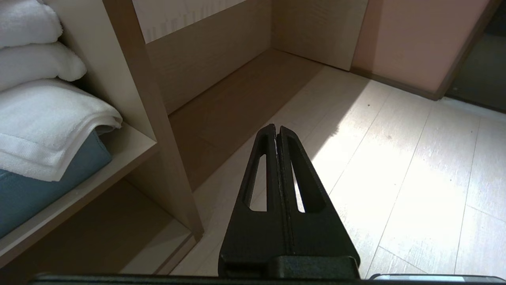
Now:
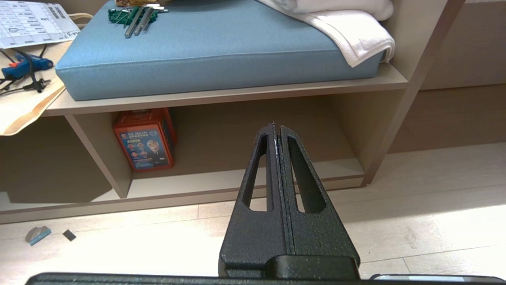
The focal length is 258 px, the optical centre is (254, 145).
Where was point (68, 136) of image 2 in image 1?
hidden
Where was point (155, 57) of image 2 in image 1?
hidden
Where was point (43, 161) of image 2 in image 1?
hidden
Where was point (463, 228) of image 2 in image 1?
[443, 228]
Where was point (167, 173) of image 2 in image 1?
hidden
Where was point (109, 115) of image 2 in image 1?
hidden
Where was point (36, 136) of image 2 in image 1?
hidden
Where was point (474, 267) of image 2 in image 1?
[451, 267]
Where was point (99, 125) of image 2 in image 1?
hidden
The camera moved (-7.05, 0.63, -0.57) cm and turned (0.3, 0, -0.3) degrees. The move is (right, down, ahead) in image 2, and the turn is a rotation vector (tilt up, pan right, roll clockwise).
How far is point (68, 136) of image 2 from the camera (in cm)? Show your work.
Same point in image 1: hidden, so can't triangulate
Depth by eye ≈ 97.3 cm
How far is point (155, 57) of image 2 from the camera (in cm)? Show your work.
Same point in image 1: hidden, so can't triangulate
Depth by eye ≈ 52.7 cm
